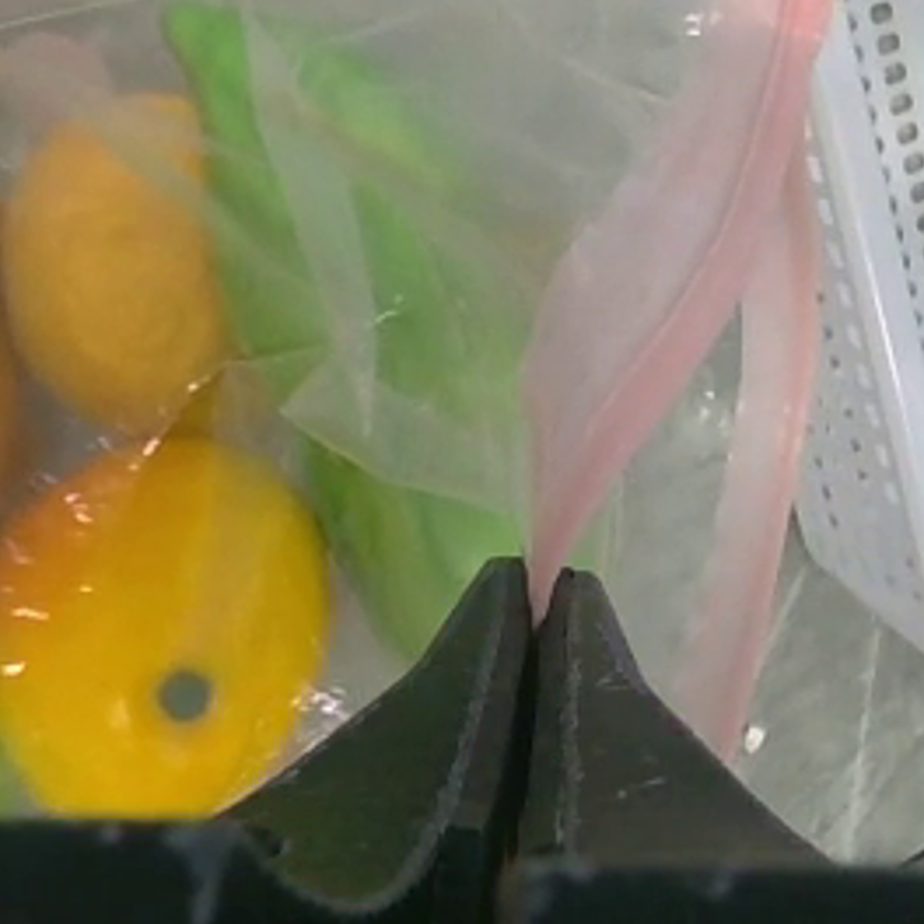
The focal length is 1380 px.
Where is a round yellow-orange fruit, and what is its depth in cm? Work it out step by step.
Position in the image: (106, 260)
Opposite edges: (4, 281), (209, 255)
Span in pixels = sqrt((209 - 4)**2 + (281 - 255)**2) = 207 px
Physical span ~ 3.6 cm
Depth = focal length * physical span / span in pixels = 1380 * 3.6 / 207 = 24.0 cm
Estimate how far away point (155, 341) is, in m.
0.25
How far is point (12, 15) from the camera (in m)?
0.29
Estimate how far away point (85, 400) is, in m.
0.24
